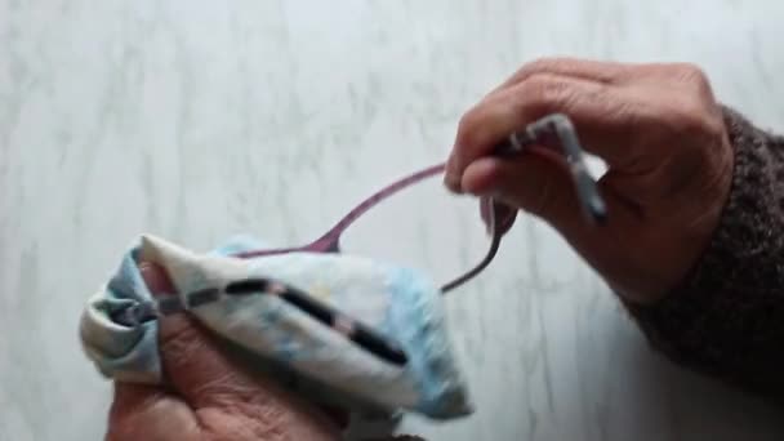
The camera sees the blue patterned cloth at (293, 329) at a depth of 490mm.
